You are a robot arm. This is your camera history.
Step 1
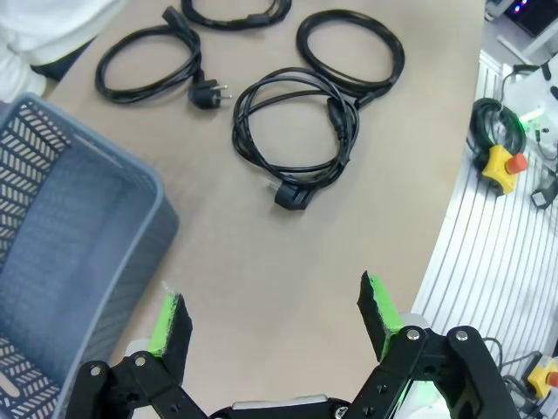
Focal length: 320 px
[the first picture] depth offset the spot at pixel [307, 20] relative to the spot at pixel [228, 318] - 76 millimeters
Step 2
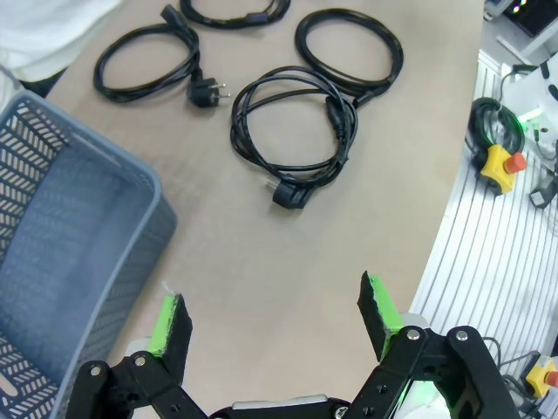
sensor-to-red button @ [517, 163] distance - 492 millimeters
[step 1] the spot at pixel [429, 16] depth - 477 millimeters
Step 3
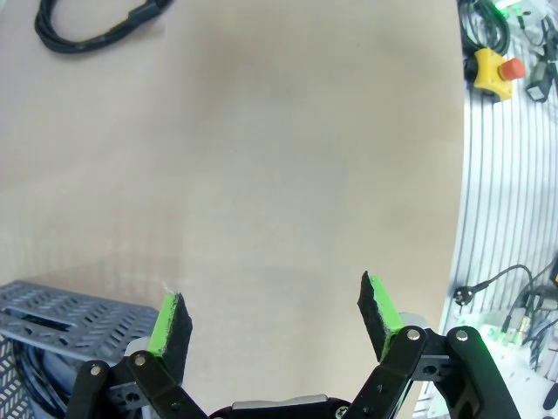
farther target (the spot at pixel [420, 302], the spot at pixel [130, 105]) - The spot at pixel [420, 302]
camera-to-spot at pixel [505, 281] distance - 516 millimeters
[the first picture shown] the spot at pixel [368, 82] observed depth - 408 millimeters
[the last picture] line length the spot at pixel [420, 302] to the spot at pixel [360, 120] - 212 millimeters
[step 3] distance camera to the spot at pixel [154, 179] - 279 millimeters
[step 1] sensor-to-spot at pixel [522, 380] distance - 504 millimeters
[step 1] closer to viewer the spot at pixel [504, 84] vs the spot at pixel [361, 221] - The spot at pixel [361, 221]
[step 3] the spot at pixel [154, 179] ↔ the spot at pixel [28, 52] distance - 228 millimeters
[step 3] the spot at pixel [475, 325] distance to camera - 500 millimeters
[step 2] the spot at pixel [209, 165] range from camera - 375 millimeters
